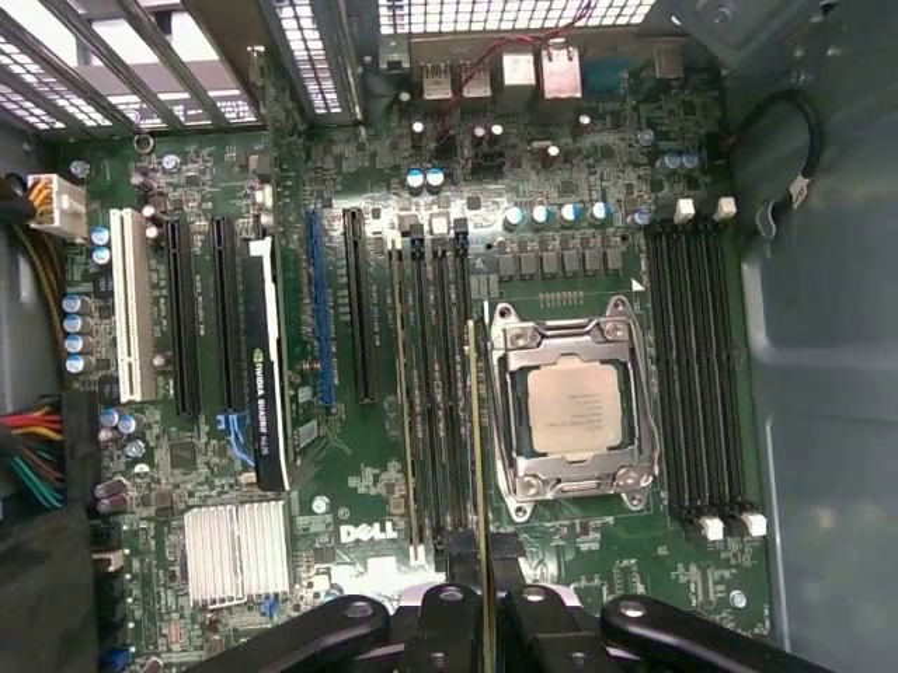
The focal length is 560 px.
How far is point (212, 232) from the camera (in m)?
0.252
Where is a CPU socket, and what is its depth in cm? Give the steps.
Position in the image: (575, 431)
Edges: (563, 320), (581, 496)
Size in pixels = √((581 - 563)² + (496 - 320)²) = 177 px
True size ≈ 8.3 cm
Distance = focal length · true size / size in pixels = 560 · 8.3 / 177 = 26.3 cm
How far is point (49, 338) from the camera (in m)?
0.250
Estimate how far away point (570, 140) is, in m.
0.272
